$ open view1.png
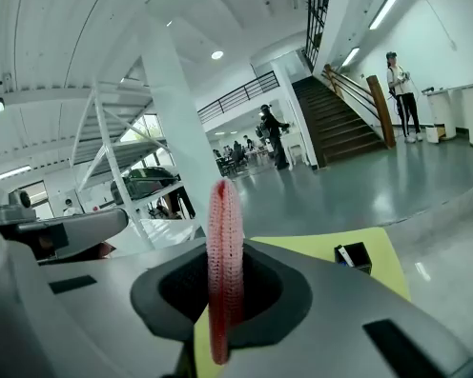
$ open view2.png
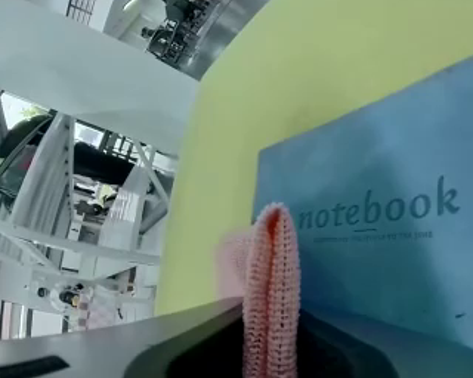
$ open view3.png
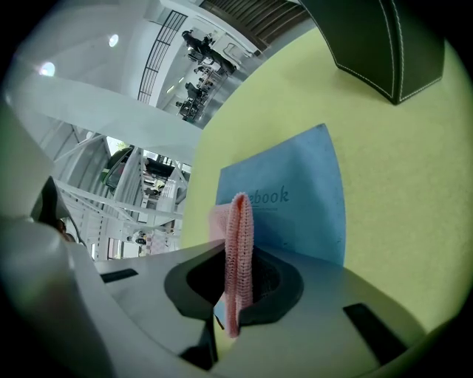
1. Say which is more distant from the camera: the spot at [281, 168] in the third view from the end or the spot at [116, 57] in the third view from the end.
the spot at [281, 168] in the third view from the end
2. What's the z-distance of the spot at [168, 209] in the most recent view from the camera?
828 mm
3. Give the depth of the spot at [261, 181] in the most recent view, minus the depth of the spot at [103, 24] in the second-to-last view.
-5191 mm
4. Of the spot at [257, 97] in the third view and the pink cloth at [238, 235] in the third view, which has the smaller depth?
the pink cloth at [238, 235] in the third view
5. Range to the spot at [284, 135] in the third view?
116 mm
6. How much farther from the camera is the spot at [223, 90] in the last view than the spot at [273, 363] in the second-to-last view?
2013 mm
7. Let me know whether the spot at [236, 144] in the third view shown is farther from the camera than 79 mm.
yes
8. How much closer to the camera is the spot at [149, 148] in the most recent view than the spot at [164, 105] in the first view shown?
229 mm
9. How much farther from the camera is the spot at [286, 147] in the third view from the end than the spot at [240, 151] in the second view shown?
2710 mm
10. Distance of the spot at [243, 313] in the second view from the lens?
95 mm
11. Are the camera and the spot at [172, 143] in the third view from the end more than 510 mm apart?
yes
